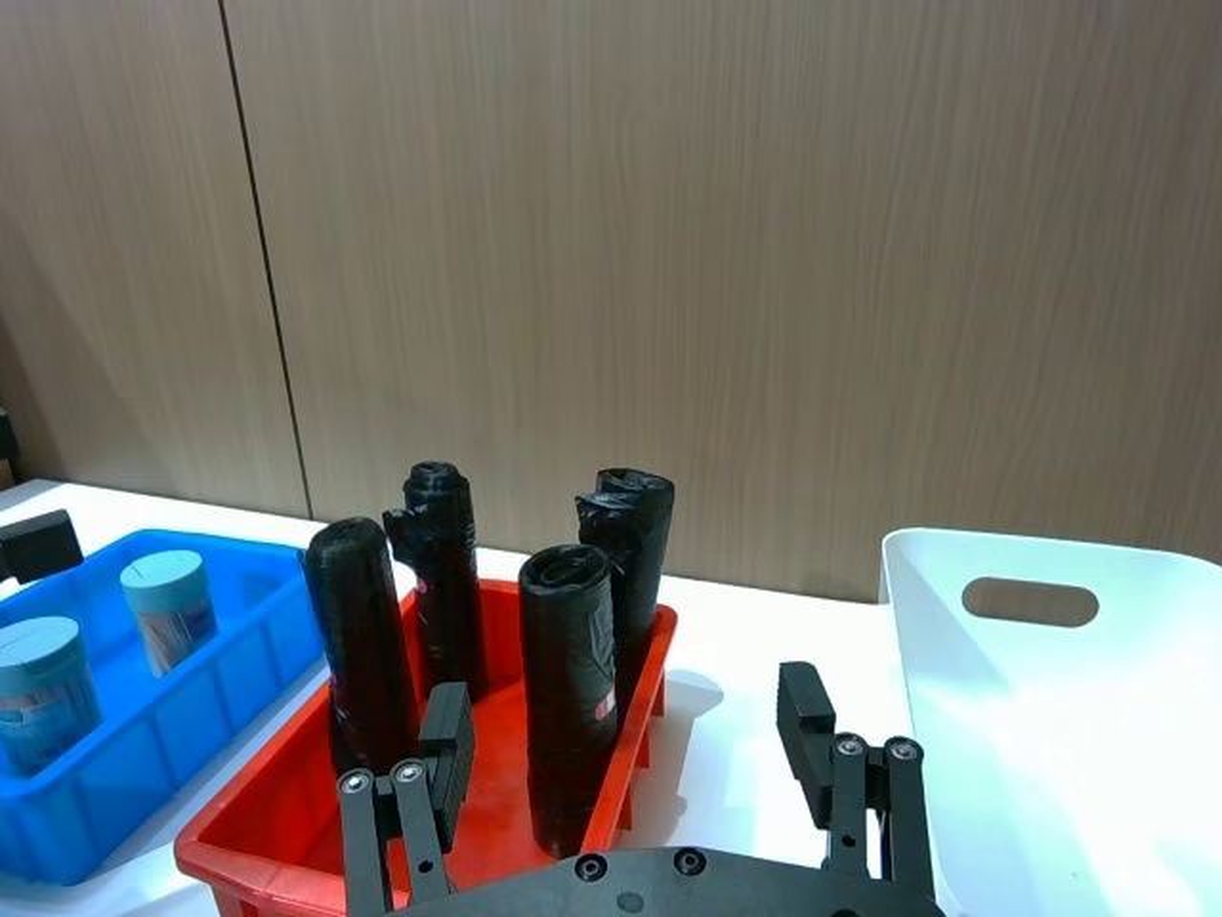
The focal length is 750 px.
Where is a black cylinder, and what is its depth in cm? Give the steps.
Pixel: (562, 581)
Opposite edges: (528, 702), (614, 699)
Apparent span = √((614 − 528)² + (702 − 699)²) = 86 px
True span ≈ 4.1 cm
Depth = focal length × true span / apparent span = 750 × 4.1 / 86 = 35.8 cm
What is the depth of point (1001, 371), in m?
0.52
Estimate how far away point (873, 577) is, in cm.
60.6
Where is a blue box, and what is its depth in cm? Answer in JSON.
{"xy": [69, 812], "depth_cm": 35.9}
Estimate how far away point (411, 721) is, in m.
0.41
